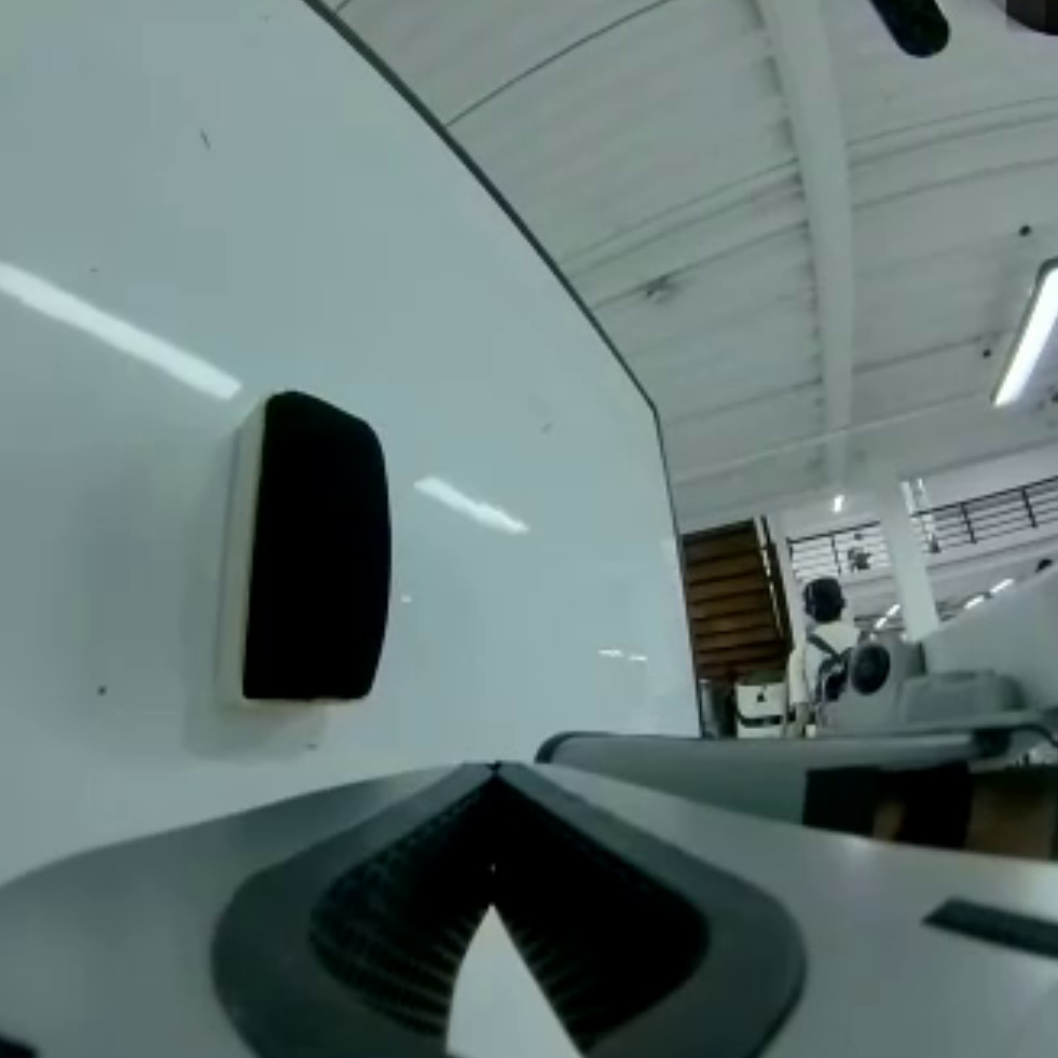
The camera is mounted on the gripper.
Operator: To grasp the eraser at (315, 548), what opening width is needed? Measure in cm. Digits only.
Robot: 6.2
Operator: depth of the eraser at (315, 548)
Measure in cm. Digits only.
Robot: 17.1
